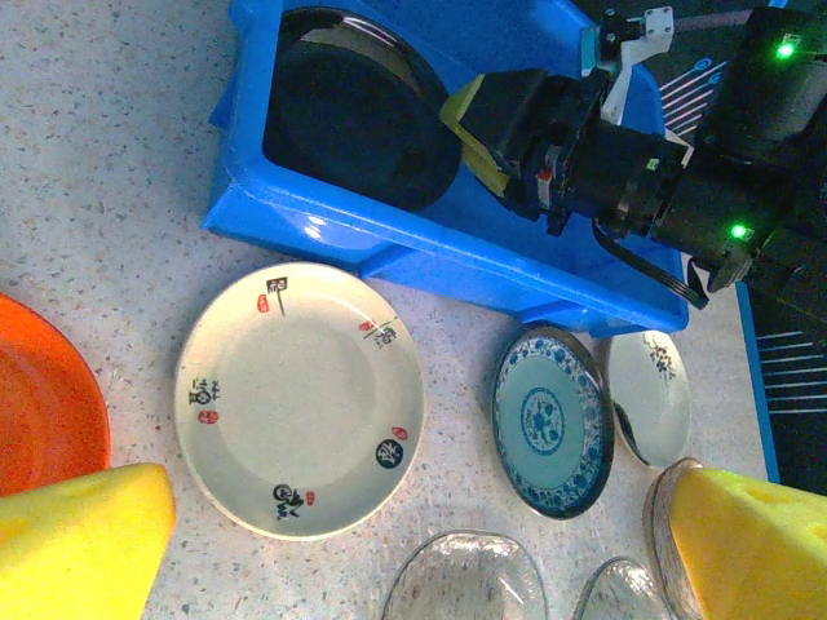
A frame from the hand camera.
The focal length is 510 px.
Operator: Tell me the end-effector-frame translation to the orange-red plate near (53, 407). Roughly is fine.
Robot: 16 cm to the left, 6 cm down, 10 cm forward.
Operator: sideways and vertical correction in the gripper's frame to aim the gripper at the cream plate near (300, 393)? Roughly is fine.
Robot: 7 cm to the left, 10 cm down.
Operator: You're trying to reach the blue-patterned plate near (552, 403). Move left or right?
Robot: Right.
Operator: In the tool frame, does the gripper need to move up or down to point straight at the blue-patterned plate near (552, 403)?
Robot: Down.
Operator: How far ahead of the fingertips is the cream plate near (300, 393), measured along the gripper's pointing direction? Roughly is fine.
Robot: Around 17 cm.
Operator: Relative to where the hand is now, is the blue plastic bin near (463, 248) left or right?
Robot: Right.
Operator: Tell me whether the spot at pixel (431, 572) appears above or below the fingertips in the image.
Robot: Below.
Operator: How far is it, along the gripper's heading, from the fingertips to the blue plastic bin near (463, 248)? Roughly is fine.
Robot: Around 18 cm.
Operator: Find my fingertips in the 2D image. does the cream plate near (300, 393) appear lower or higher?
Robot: Higher.
